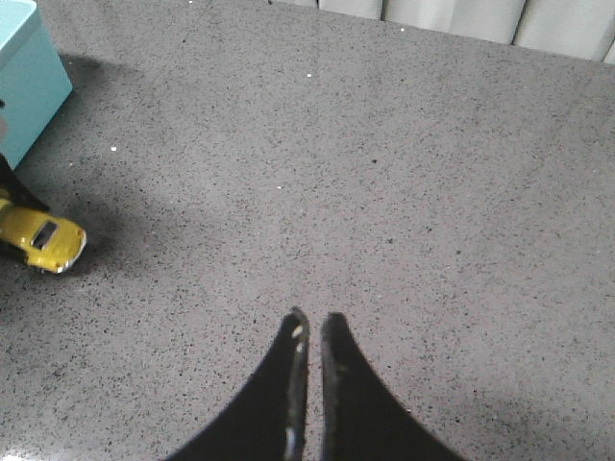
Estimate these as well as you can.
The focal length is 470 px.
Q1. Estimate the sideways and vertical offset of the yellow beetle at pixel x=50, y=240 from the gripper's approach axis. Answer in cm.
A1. Left by 20.8 centimetres, down by 7.9 centimetres

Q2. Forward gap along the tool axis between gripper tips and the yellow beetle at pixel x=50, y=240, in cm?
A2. 25.9 centimetres

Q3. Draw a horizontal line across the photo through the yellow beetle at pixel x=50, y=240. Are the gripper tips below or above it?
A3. Below

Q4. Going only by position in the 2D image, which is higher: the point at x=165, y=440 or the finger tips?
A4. The finger tips

